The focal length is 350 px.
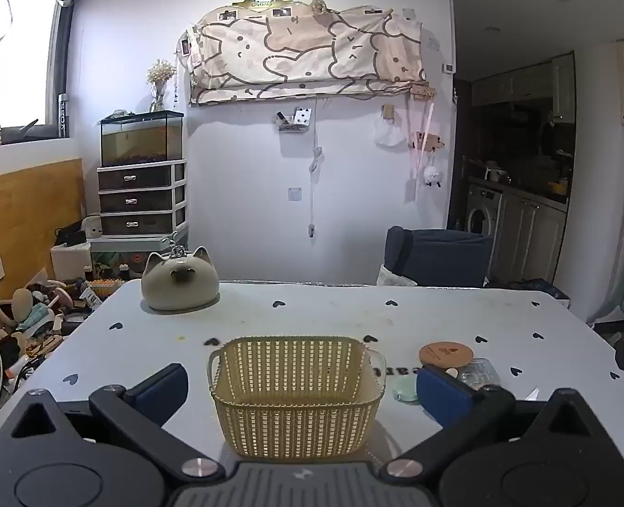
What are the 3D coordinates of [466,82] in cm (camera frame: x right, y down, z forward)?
(163.6, -185.3, 311.1)

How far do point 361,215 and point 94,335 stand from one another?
114.6 centimetres

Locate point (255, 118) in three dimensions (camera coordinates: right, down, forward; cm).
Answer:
(-22.6, -55.7, 133.1)

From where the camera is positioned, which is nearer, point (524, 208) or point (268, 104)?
point (268, 104)

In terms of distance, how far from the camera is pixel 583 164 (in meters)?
1.602

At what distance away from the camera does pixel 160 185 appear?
119.9cm

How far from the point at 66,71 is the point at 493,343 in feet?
6.458

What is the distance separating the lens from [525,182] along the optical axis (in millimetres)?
2586

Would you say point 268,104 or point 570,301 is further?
point 570,301

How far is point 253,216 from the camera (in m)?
1.465

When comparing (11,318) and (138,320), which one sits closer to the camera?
(138,320)

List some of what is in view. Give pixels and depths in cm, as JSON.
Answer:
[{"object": "cat-shaped ceramic pot", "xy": [179, 284], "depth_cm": 67.8}, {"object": "yellow lattice basket", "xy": [296, 392], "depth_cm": 46.1}, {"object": "coaster", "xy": [446, 353], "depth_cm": 55.1}]

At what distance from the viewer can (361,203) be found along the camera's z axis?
145.5 centimetres

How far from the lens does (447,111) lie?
4.309 ft

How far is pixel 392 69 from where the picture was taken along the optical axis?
123.3 centimetres

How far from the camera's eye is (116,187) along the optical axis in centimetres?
118.0

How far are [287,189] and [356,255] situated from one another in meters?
0.408

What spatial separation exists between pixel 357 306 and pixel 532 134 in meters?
3.012
